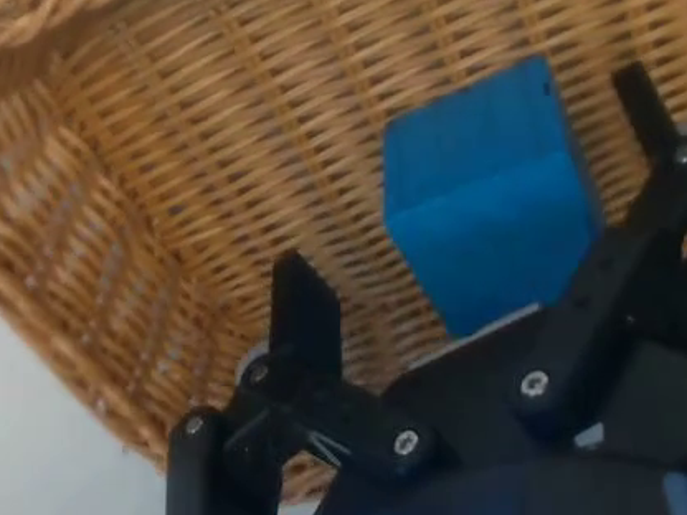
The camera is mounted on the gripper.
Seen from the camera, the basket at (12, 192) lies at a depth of 0.292 meters.
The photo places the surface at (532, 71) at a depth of 0.277 meters.
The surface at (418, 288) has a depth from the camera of 0.339 meters.
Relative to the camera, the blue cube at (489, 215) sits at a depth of 0.252 meters.
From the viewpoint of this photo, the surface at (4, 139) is 0.290 meters away.
